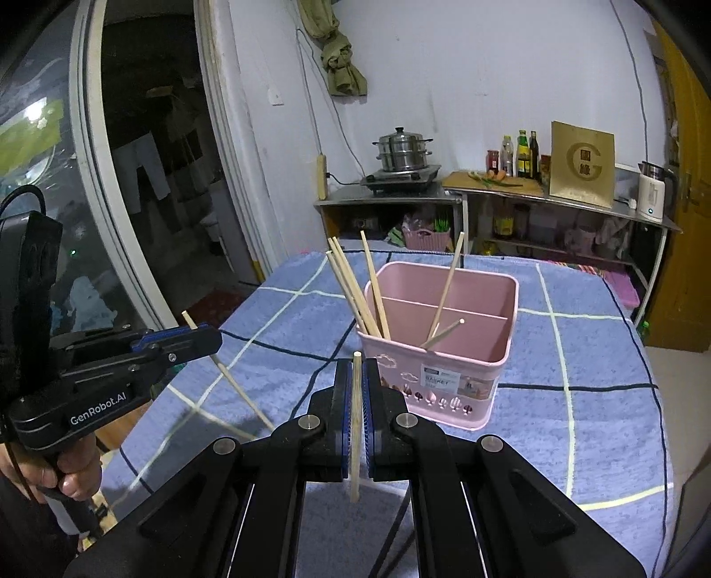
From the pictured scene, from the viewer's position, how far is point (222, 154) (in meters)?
1.06

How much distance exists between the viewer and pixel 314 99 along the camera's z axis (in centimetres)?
117.3

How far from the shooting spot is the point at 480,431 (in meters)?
0.25

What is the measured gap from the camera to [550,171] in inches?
30.78

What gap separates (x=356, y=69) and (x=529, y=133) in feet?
3.44

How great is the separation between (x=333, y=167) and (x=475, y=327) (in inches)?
55.49

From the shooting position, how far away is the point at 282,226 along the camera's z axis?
1.23 meters

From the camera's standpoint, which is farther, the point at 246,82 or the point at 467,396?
the point at 246,82

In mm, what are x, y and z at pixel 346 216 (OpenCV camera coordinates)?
(-40, -463, 1494)

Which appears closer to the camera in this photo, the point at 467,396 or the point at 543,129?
the point at 467,396

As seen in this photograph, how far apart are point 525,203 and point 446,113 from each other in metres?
0.64

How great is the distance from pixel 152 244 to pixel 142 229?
244 mm

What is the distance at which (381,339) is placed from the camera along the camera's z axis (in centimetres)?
25.0

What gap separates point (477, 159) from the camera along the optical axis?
125.2cm

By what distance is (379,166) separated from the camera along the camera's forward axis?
61.48 inches

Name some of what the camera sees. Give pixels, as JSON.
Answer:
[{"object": "glass door", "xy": [89, 178]}]

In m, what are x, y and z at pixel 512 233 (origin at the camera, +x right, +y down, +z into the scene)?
(0.848, -0.348, 1.260)

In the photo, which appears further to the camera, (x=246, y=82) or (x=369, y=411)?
(x=246, y=82)
